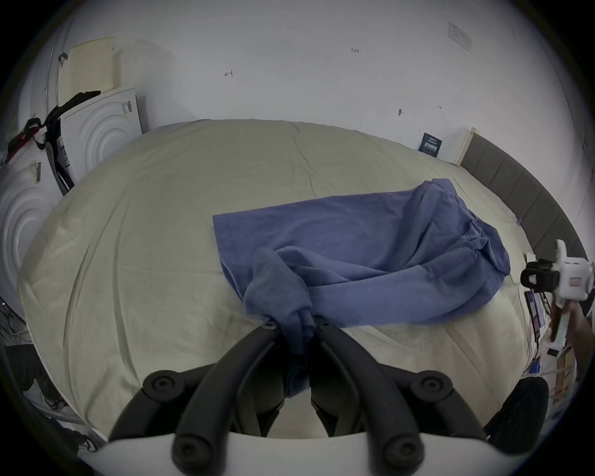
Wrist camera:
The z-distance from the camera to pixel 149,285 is 15 centimeters.
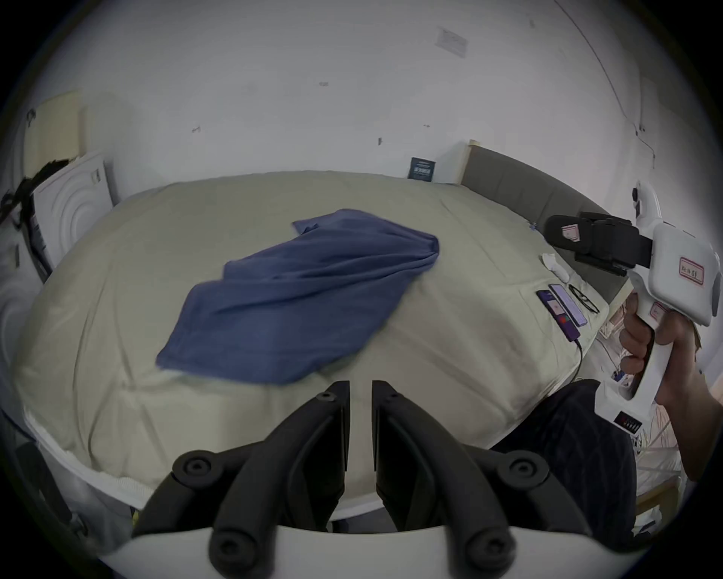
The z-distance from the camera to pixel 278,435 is 6 centimeters.
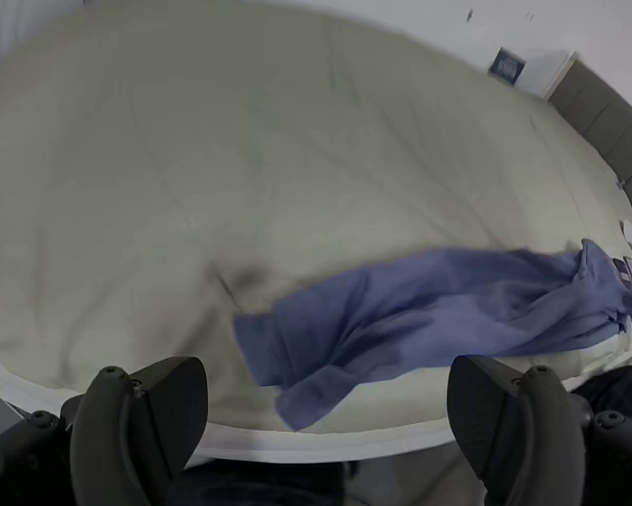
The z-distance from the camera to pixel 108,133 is 29 centimeters.
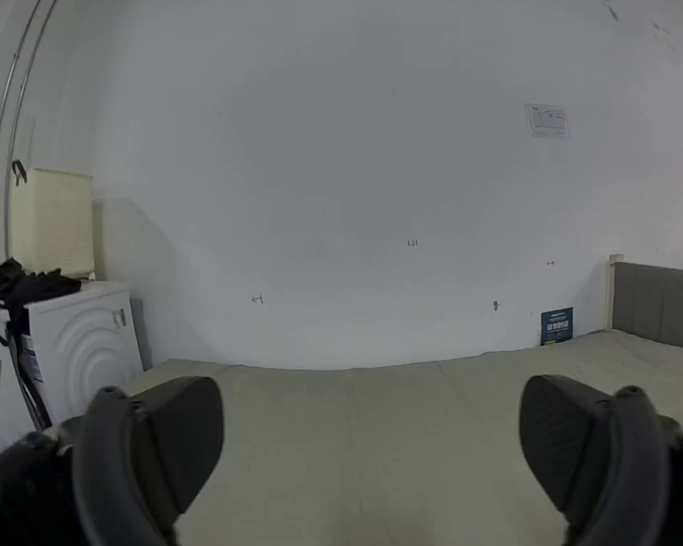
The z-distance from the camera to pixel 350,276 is 123 centimeters.
